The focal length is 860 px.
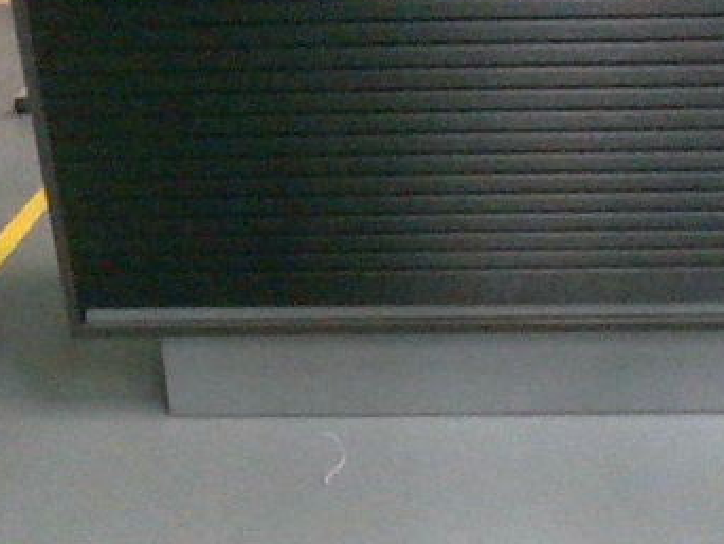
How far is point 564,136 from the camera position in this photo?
37.69 inches

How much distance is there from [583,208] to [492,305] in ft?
0.496

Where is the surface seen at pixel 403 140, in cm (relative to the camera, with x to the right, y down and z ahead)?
(4.3, -14.1, 95.6)

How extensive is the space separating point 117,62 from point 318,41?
0.219 meters

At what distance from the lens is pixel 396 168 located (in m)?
0.967

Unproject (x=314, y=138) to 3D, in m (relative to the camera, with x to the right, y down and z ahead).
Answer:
(-0.053, -0.144, 0.954)

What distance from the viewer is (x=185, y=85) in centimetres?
93.9

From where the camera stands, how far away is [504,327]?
1025 millimetres

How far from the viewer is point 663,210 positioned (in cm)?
98.5

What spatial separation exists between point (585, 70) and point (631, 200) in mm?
154

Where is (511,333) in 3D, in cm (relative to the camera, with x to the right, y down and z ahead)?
(19.0, 8.0, 110.4)

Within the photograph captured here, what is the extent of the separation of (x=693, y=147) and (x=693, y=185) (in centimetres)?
4.3

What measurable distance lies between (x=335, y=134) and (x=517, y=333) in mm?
356

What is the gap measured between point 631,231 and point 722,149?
12.5 centimetres

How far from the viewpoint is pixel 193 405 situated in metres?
1.124

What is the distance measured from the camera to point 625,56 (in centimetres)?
92.7

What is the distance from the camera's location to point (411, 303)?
1030 millimetres

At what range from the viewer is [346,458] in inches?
40.58
